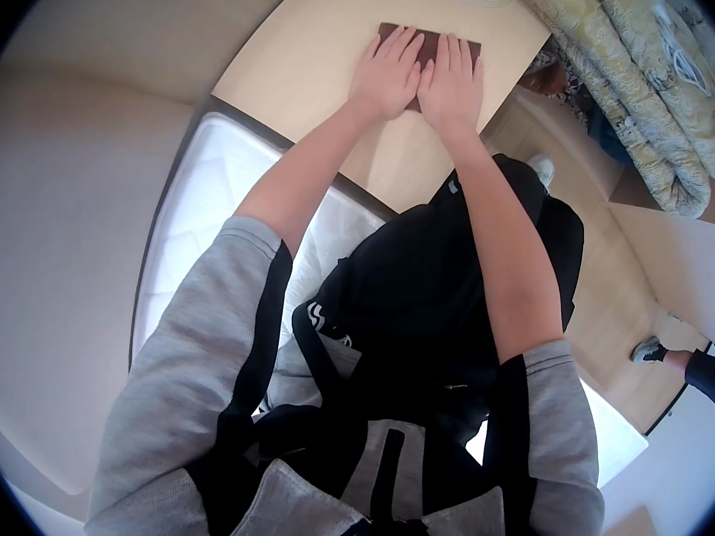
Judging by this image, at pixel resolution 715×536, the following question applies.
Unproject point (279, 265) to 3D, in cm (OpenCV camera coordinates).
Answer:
(-5.7, -0.2, 19.5)

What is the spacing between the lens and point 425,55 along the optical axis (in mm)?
296

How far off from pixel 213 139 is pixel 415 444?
0.510 meters

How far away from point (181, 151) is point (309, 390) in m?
0.445

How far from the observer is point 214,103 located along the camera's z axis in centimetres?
36.8

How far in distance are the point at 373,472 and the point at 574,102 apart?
1.044 meters

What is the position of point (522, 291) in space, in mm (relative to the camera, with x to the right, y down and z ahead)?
(131, 20, 191)

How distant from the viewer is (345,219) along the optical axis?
1.299ft

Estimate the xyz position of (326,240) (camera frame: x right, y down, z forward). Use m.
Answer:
(-0.045, -0.041, 0.406)

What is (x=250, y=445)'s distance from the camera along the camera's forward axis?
0.156 metres

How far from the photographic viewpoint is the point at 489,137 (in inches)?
29.82

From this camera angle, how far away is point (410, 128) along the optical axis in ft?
1.120

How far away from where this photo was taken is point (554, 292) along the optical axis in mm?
187

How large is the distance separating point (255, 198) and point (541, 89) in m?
0.772

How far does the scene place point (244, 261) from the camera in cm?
17.0

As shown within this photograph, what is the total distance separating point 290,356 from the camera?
0.377m
